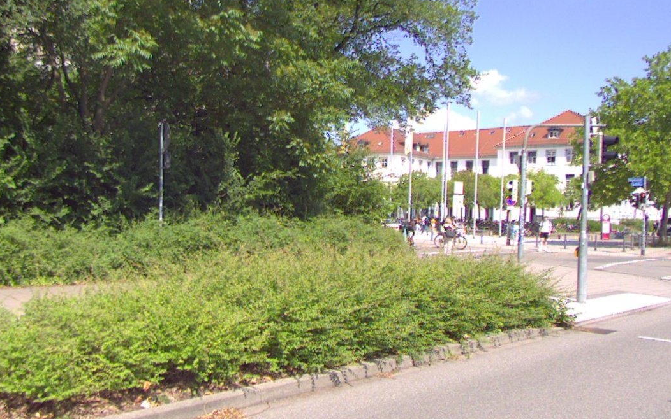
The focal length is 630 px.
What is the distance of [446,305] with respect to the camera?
7636 millimetres

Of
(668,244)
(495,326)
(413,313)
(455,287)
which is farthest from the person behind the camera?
(668,244)

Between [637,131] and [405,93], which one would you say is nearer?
[405,93]

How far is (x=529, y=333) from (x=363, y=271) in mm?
2738

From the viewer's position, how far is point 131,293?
212 inches

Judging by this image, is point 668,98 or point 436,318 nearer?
point 436,318

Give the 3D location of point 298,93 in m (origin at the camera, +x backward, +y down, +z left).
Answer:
(-16.56, -2.91, 0.98)

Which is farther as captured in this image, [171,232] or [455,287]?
[171,232]

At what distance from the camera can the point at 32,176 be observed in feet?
39.0

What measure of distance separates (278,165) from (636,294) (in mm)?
8512

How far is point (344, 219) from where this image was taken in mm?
18379

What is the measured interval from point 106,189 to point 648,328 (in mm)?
10167

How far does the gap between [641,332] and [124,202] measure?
9.06 m

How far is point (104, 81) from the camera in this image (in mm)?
15600

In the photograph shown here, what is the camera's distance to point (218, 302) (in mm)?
5261

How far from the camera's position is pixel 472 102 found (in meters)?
29.8

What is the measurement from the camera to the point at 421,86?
2882cm

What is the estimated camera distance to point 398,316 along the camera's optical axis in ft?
23.0

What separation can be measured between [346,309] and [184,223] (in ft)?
24.6

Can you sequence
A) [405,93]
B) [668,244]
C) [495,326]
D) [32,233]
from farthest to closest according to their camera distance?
[668,244], [405,93], [32,233], [495,326]

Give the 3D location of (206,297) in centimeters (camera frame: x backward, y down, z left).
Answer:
(-545, 74, 112)

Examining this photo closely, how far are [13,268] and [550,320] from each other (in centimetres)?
833

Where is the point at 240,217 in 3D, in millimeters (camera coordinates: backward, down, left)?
(-14583, 182, 2212)
